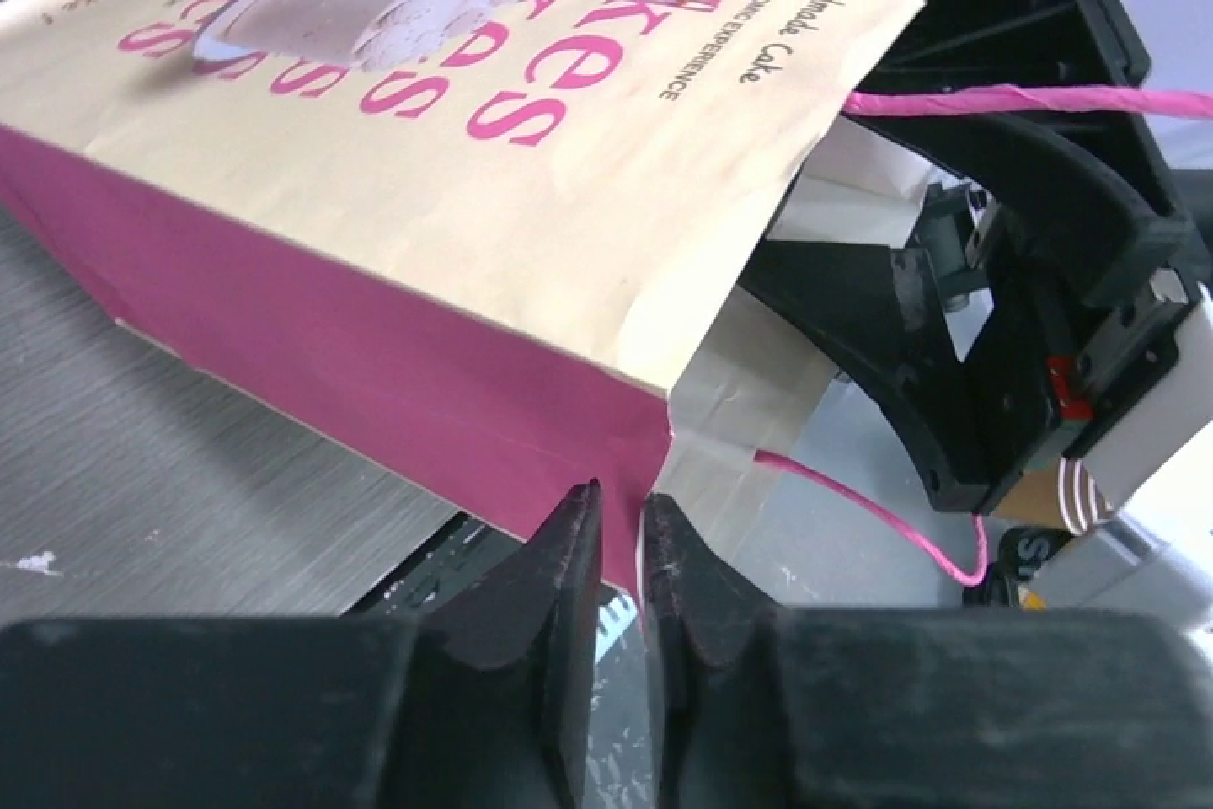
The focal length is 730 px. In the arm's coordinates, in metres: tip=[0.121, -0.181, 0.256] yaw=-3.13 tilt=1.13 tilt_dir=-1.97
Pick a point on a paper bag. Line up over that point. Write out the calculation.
Paper bag: pixel (428, 243)
Where the gripper would land: (506, 494)
Offset right in the image ≈ -0.034 m
Offset up in the image ≈ 0.049 m
Image right, in the arm's axes = (cos(yaw), sin(yaw)) = (cos(-3.13), sin(-3.13)) = (-1.000, -0.012)
Image up, in the arm's axes = (-sin(yaw), cos(yaw)) = (0.012, -1.000)
Move = offset right * image right + offset up * image up = -0.034 * (-1.000, -0.012) + 0.049 * (0.012, -1.000) = (0.035, -0.049) m
Target = tip + move = (0.121, -0.181) + (0.035, -0.049) = (0.156, -0.230) m
Distance to move = sqrt(0.035^2 + (-0.049)^2) = 0.060 m
Lined up before the move (within 0.02 m)? 0.060 >= 0.02, so no
